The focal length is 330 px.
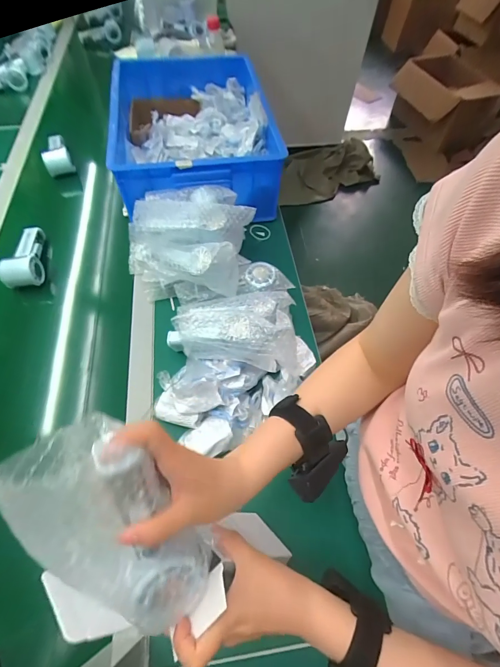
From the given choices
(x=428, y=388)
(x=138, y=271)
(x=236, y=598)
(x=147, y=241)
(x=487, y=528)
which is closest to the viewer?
(x=487, y=528)

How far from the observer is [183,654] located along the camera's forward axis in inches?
9.59

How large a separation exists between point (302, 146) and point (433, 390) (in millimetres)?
2314

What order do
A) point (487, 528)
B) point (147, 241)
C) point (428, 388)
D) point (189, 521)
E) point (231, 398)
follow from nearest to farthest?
point (487, 528)
point (428, 388)
point (189, 521)
point (231, 398)
point (147, 241)

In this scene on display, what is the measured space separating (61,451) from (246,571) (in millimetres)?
187

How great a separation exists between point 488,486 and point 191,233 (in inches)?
21.38

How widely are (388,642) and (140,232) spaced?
600 mm

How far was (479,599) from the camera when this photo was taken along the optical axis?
0.614ft

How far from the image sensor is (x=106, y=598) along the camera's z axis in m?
0.221

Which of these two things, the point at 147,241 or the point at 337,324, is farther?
the point at 337,324

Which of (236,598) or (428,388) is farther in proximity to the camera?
(236,598)

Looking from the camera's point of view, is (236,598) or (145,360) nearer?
(236,598)

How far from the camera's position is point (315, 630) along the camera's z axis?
27.4 centimetres

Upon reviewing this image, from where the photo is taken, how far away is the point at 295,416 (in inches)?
12.61

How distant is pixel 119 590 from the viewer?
226 millimetres

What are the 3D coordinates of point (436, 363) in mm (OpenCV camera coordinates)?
(121, 20, 215)

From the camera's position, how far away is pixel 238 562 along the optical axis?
291 mm

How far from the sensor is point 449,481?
0.196 metres

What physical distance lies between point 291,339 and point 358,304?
1.074m

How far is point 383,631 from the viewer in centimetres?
27.3

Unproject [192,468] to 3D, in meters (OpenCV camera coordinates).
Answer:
(-0.044, 0.103, 0.252)

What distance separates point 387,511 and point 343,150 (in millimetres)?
2361

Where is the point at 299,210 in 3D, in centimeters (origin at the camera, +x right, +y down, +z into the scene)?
(30.1, -74.9, 200.5)
